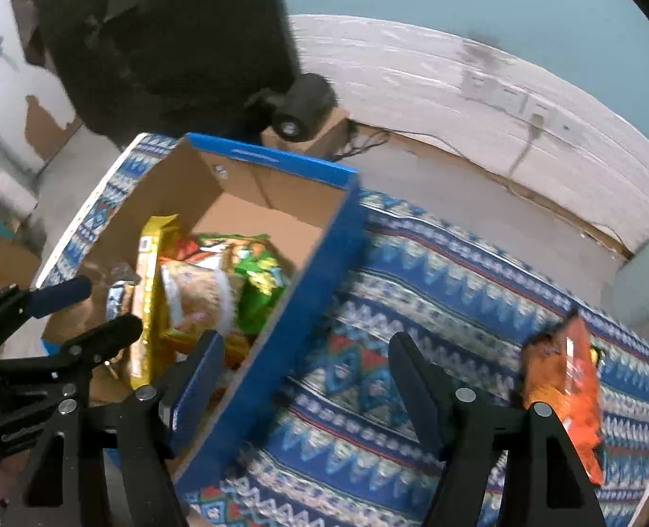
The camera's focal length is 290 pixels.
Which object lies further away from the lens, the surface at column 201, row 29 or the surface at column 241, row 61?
The surface at column 241, row 61
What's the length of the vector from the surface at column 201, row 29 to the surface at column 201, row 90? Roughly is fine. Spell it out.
Six inches
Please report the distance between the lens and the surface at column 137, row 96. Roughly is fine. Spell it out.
Seventeen inches
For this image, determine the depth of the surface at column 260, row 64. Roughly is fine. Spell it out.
Twenty-five inches
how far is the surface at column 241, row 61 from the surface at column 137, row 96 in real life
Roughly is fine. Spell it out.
Eleven inches
